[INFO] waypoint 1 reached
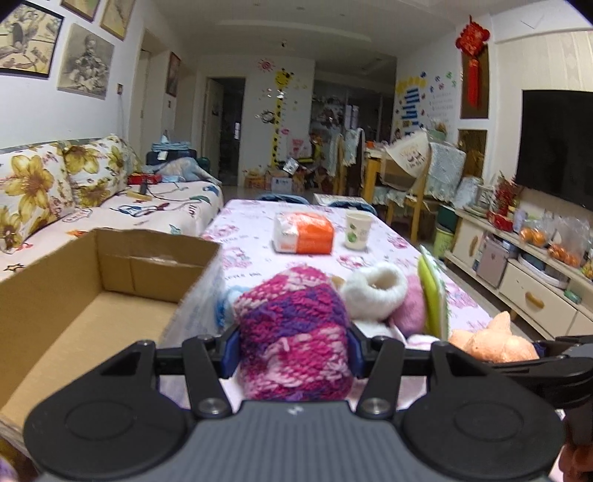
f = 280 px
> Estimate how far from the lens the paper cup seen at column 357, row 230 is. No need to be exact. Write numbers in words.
Fifty-six centimetres
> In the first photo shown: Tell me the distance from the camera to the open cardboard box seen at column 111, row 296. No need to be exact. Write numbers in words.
Thirty-one centimetres
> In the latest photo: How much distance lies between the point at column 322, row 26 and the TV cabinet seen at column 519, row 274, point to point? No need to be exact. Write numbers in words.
Two hundred eighty-eight centimetres
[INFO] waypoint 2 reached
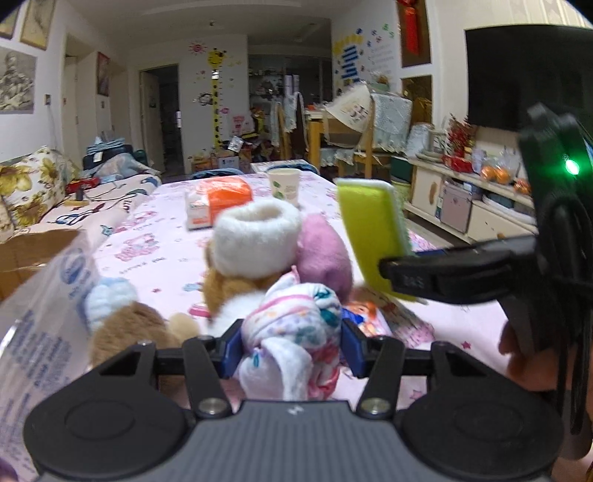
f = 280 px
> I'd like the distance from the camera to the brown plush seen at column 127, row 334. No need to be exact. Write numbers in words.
Thirteen centimetres
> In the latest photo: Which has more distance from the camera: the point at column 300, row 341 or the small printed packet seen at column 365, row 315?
The small printed packet seen at column 365, row 315
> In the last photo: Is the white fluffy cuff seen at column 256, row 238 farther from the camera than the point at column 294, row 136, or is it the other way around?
The point at column 294, row 136
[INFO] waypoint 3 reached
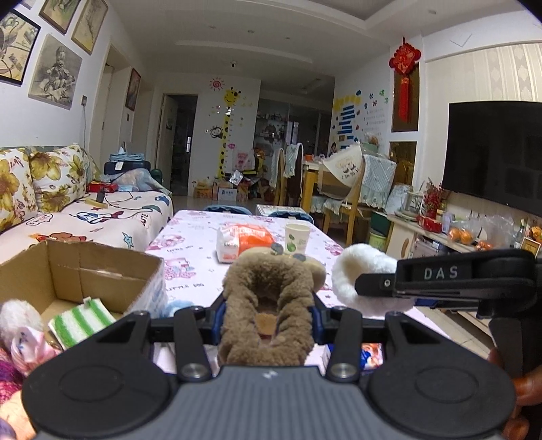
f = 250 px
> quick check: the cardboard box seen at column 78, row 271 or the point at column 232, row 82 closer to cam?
The cardboard box seen at column 78, row 271
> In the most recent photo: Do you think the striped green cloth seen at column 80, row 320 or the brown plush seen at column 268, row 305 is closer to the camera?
The brown plush
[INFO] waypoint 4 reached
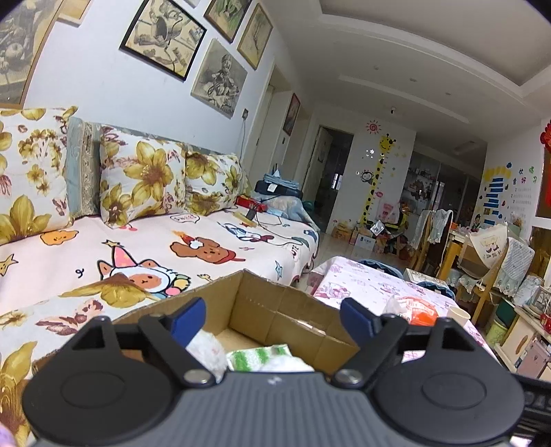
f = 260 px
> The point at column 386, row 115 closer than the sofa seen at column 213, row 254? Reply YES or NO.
NO
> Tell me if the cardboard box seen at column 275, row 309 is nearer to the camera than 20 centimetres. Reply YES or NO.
NO
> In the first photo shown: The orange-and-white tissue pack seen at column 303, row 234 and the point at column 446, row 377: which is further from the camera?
The orange-and-white tissue pack seen at column 303, row 234
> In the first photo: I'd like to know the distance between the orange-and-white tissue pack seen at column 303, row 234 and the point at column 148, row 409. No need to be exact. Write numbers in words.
Forty-seven centimetres
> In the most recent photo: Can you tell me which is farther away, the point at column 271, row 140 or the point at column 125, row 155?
The point at column 271, row 140
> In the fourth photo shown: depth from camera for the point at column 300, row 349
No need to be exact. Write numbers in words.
Thirty centimetres
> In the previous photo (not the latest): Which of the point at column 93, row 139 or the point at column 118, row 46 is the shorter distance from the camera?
The point at column 118, row 46
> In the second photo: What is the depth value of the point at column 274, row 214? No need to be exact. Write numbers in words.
Twenty centimetres
